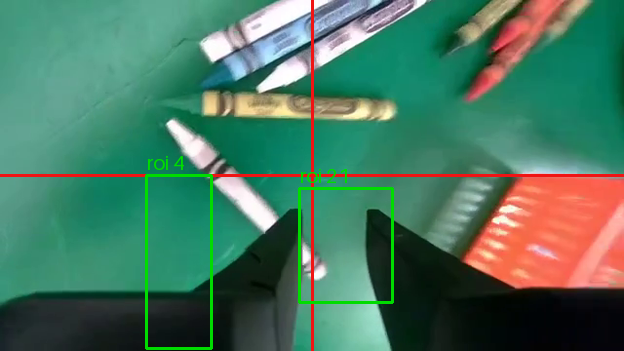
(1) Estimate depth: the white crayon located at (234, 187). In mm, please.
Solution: 127 mm.
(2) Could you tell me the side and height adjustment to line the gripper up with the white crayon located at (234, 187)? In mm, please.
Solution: Left by 41 mm, then up by 6 mm.
